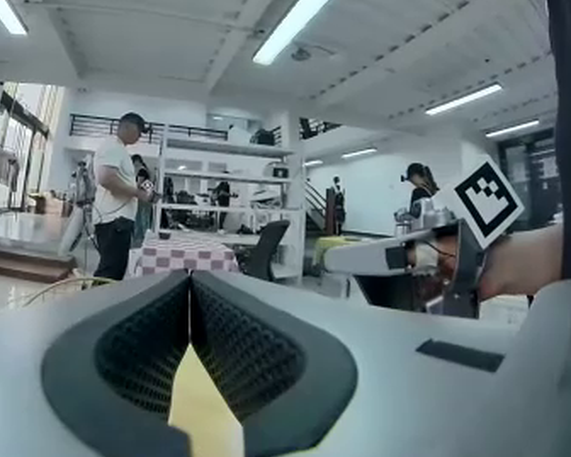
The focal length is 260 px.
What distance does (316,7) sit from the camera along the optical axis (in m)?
1.591

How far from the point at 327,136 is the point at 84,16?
16.617 ft

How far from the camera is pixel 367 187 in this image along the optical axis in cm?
622.6

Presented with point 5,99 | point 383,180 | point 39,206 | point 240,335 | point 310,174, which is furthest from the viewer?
point 310,174

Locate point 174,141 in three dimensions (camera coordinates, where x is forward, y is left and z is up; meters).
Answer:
(2.938, 1.393, 1.087)

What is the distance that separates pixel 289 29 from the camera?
1878 millimetres

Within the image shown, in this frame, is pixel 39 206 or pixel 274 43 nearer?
pixel 274 43

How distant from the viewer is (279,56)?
9.626 feet

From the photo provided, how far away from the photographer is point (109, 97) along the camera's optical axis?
361.4cm

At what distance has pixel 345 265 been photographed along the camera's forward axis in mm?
271

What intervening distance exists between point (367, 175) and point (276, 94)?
10.317 feet

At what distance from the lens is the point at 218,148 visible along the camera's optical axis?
11.132 feet

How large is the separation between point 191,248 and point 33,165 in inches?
183.35

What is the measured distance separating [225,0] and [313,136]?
156.85 inches

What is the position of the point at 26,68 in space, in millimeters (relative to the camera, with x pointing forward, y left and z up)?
(1856, 3552, 2106)

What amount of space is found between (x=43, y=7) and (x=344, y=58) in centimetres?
329.6

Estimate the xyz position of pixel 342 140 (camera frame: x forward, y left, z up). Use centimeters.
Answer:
(554.3, -129.6, 182.7)

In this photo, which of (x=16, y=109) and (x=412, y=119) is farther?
(x=412, y=119)

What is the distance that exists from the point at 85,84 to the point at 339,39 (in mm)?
3591

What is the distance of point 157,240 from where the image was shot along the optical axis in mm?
1808

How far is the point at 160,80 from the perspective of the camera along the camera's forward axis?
309.2 centimetres

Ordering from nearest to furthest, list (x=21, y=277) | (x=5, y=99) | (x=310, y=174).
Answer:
(x=21, y=277) → (x=5, y=99) → (x=310, y=174)
